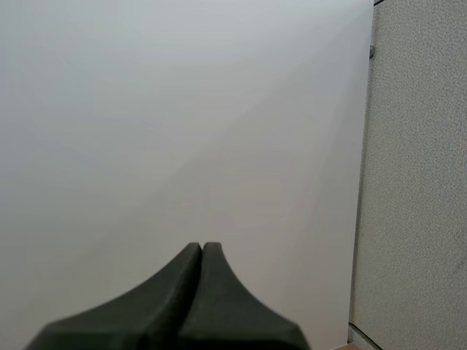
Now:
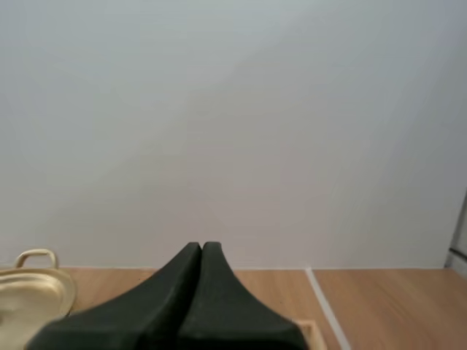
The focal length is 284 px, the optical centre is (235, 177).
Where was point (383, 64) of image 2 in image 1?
[268, 187]
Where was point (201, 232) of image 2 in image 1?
out of view
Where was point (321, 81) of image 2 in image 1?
[214, 208]
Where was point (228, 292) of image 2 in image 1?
on the gripper
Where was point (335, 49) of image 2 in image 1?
[223, 179]
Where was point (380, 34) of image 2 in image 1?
[261, 163]
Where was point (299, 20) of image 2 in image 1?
[186, 158]
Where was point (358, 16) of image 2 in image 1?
[240, 150]
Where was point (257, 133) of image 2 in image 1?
[156, 264]
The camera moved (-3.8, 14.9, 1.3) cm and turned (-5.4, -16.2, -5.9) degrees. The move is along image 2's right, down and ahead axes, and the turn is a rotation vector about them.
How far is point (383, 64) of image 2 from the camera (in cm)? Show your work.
Match in image 1: (268, 187)
Lens distortion: small
With the camera's turn undone = (268, 187) rotated by (5.4, 16.2, 5.9) degrees = (355, 168)
Disparity in y = 168 - 64 = 104 px
Pixels from centre = 168 - 177 = -9 px
Depth = (focal length * move down - pixels from centre * move ahead) / disparity = (284 * 14.9 - (-9) * 1.3) / 104 = (4231.6 - (-11.7)) / 104 = 4243.3 / 104 = 40.8 cm
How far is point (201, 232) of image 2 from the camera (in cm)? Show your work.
Match in image 1: out of view, so can't triangulate
Depth by eye: about 48.1 cm
